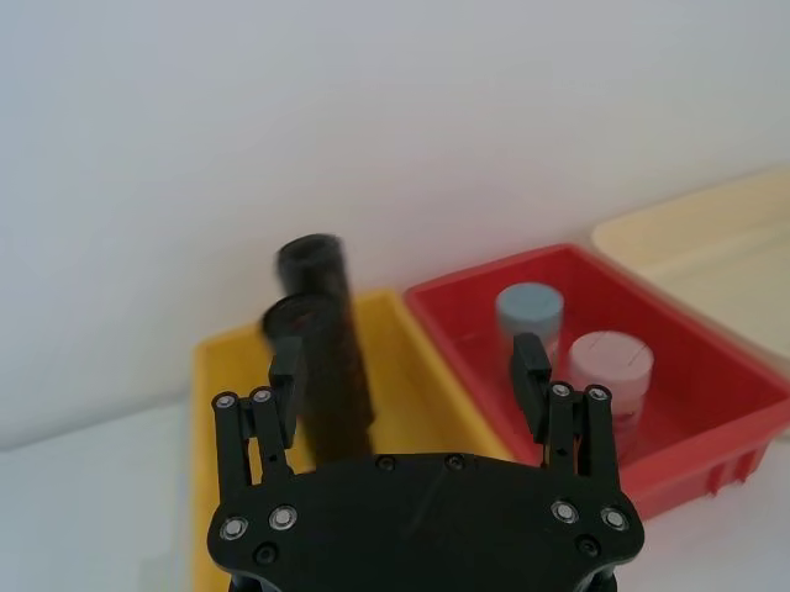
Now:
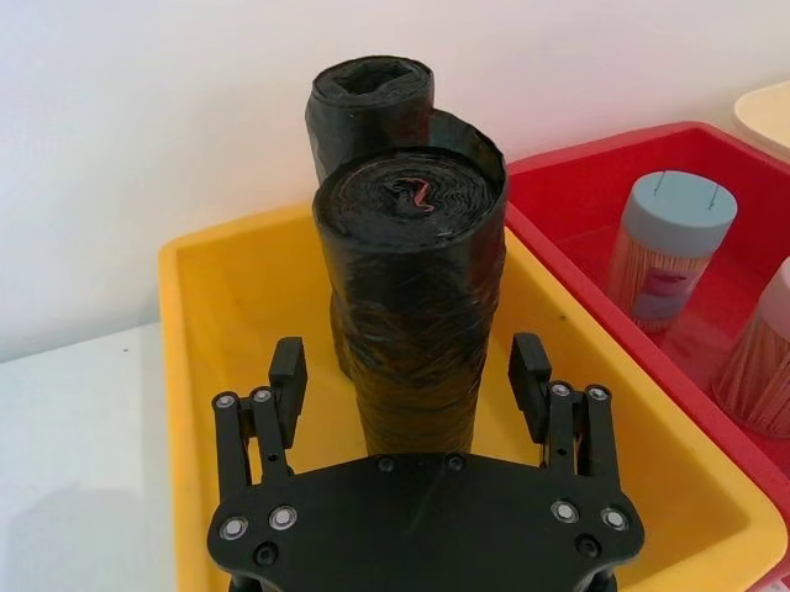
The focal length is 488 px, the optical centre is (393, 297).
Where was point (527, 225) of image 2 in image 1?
[431, 322]
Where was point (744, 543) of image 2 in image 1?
hidden
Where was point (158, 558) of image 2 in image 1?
[184, 547]
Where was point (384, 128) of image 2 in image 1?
[312, 277]
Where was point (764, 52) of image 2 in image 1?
[617, 193]
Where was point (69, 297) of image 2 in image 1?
[133, 382]
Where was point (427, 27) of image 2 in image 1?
[363, 202]
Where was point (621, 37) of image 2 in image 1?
[501, 194]
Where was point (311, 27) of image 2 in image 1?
[289, 209]
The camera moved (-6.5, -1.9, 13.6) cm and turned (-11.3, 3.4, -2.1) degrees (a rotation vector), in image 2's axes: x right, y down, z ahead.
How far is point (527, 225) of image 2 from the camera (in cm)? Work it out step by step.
In image 1: (431, 322)
Lens distortion: small
Without the rotation = (431, 322) rotated by (11.3, -3.4, 2.1) degrees = (403, 226)
Parallax in x = 403 - 527 = -124 px
Pixels from centre = 403 - 393 = 10 px
Depth = (focal length * move right - pixels from centre * move ahead) / parallax = (488 * (-6.5) - 10 * 13.6) / (-124) = (-3172 - 136) / (-124) = -3308 / (-124) = 26.7 cm
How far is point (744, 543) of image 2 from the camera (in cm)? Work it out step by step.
In image 1: hidden, so can't triangulate
Depth by eye ~ 14.6 cm
